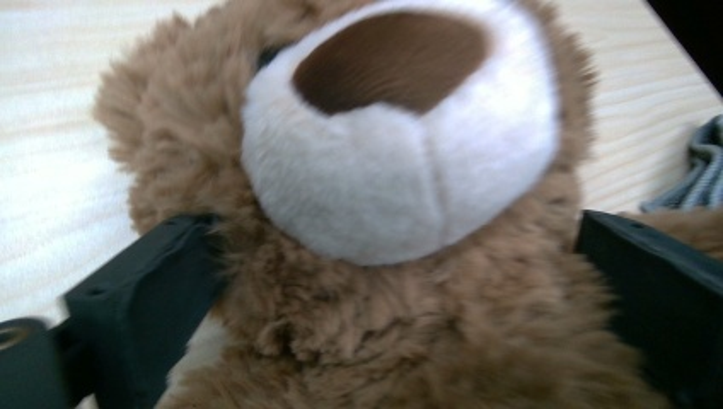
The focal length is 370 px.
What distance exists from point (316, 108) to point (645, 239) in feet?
0.235

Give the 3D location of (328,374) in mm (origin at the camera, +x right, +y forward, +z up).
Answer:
(-8, 85, -39)

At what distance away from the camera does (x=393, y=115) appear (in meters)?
0.069

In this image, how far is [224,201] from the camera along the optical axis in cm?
8.6

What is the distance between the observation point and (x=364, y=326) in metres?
0.084

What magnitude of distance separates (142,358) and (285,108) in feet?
0.171

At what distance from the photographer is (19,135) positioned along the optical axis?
150 mm

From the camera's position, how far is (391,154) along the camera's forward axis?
0.071 m

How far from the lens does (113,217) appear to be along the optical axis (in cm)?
14.8

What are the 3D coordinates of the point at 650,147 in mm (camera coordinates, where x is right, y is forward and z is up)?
(202, 256, 40)

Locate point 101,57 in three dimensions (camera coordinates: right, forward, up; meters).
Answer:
(-0.123, 0.173, 0.070)

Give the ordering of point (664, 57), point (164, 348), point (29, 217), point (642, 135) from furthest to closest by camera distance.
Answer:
point (664, 57) > point (642, 135) > point (29, 217) > point (164, 348)

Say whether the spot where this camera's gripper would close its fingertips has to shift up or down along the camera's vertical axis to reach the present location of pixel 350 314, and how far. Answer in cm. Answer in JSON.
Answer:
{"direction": "down", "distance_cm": 1.8}

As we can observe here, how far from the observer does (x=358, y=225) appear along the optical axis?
7.9cm

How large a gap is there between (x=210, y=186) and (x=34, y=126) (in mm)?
123

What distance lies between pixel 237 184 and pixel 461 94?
53 mm

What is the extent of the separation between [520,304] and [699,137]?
0.937 feet

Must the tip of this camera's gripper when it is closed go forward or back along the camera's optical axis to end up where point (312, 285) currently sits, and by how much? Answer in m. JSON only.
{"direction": "back", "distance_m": 0.029}

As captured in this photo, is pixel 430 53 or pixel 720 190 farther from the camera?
pixel 720 190

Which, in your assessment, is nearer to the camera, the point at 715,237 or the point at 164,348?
the point at 164,348

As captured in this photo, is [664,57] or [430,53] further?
[664,57]

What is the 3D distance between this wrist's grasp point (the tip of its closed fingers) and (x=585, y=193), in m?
0.166

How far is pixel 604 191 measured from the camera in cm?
22.7

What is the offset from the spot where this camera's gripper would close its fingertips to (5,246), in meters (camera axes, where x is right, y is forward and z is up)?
(-0.139, 0.021, -0.008)

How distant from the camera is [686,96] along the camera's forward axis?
0.294 meters

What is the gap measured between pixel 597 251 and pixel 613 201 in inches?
6.93

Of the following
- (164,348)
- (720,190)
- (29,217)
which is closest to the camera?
(164,348)
